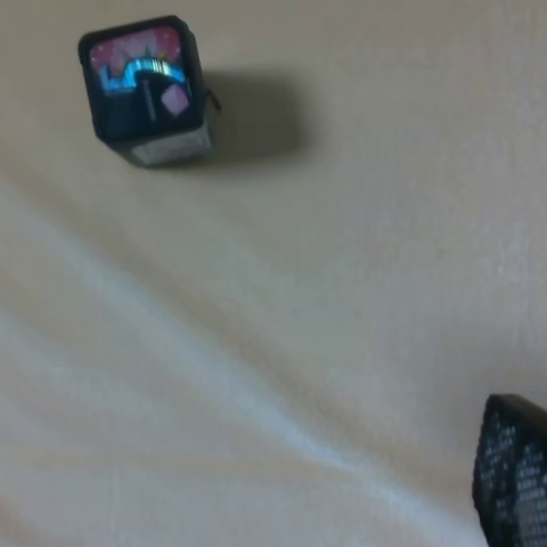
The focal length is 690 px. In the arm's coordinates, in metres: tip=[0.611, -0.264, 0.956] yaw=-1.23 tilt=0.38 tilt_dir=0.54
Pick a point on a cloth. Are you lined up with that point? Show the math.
Cloth: pixel (247, 347)
Going straight down, the gripper lands at: (231, 324)
Error right in the image: about 0.009 m
Error up in the image: about -0.011 m
Image right, in the arm's axes = (cos(yaw), sin(yaw)) = (cos(-1.23), sin(-1.23)) = (0.334, -0.942)
Image up, in the arm's axes = (-sin(yaw), cos(yaw)) = (0.942, 0.334)
Move = error right * image right + error up * image up = 0.009 * (0.334, -0.942) + (-0.011) * (0.942, 0.334) = (-0.007, -0.012) m
New position = tip + move = (0.611, -0.264) + (-0.007, -0.012) = (0.604, -0.276) m
Length of the move = sqrt((-0.007)^2 + (-0.012)^2) = 0.014 m
Lined up (within 0.02 m)? 0.014 < 0.02, so yes
